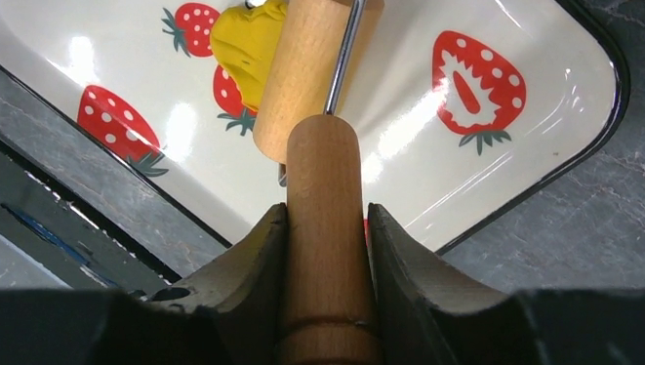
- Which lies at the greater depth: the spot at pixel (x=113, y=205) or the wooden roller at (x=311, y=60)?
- The spot at pixel (x=113, y=205).
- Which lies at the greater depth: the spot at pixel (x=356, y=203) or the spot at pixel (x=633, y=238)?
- The spot at pixel (x=633, y=238).
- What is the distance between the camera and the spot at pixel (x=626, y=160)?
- About 213 millimetres.
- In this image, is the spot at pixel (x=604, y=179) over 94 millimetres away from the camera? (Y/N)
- Y.
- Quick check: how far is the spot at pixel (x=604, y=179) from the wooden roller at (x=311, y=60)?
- About 170 millimetres.
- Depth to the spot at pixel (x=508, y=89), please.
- About 210 millimetres.
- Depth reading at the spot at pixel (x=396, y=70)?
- About 224 millimetres.
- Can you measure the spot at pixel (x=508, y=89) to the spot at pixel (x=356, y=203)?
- About 122 millimetres.
